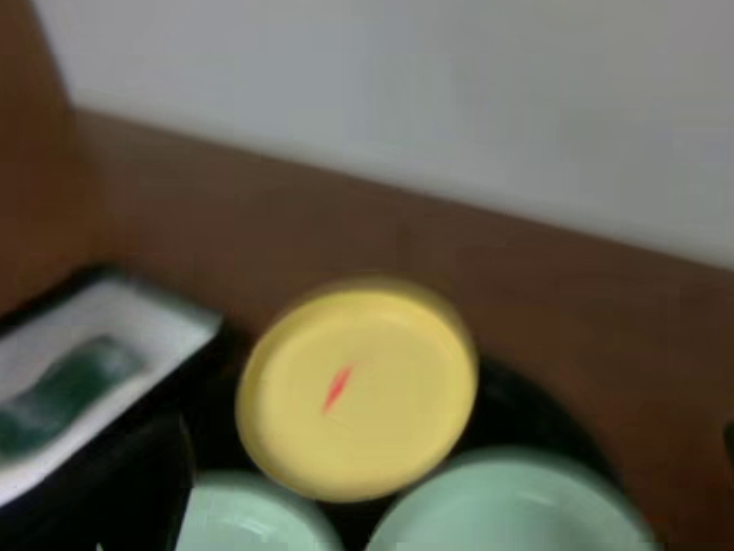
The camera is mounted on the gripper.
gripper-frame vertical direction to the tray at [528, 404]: down
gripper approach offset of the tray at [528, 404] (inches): 11.3
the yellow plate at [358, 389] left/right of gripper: left
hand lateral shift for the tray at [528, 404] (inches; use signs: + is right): +2.6
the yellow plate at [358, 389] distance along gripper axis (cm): 28.7
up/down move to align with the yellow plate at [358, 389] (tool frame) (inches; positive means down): +8.6
